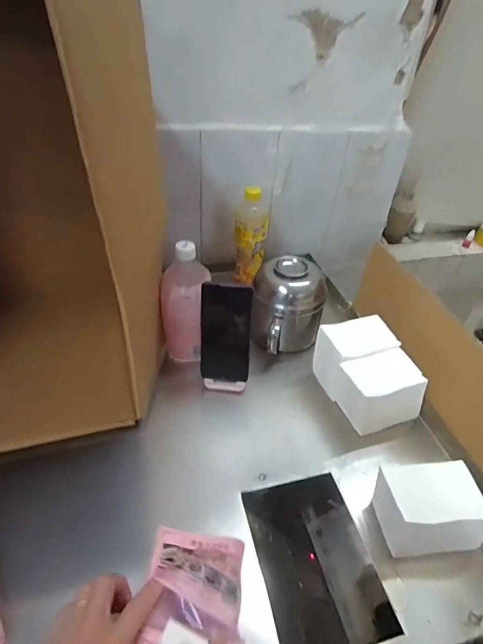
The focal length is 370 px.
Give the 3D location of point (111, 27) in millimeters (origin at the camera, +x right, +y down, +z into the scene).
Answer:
(-107, -243, 305)

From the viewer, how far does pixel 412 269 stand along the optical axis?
99.9cm

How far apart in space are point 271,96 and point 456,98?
19.73 inches

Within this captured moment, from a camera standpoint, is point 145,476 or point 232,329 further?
point 232,329

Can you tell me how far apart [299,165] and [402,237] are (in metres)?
0.484

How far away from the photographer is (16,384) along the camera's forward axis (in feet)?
1.715

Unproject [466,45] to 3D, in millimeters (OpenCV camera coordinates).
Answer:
(507, -621, 831)

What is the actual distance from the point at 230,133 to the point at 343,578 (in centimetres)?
75.9

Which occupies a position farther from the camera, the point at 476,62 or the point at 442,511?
the point at 476,62

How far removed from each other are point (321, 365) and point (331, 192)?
0.433 m

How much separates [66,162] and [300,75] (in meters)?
0.540

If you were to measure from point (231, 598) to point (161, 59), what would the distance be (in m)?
0.738

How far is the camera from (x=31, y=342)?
0.502 meters

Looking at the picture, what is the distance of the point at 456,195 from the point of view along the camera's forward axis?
1.041 metres

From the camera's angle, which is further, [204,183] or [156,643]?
[204,183]

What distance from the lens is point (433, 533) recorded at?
15.22 inches

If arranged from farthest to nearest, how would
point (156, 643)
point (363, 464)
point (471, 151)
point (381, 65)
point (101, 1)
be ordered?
1. point (471, 151)
2. point (381, 65)
3. point (363, 464)
4. point (156, 643)
5. point (101, 1)

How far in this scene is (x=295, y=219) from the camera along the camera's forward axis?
835 mm

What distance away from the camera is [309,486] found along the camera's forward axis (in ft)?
2.000

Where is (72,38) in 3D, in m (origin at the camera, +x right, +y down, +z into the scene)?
(-0.123, -0.206, 0.268)

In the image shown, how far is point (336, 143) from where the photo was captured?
2.473ft

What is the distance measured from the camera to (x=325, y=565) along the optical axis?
56.4 centimetres

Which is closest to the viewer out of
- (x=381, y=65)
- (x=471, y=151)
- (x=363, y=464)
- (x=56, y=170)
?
(x=56, y=170)
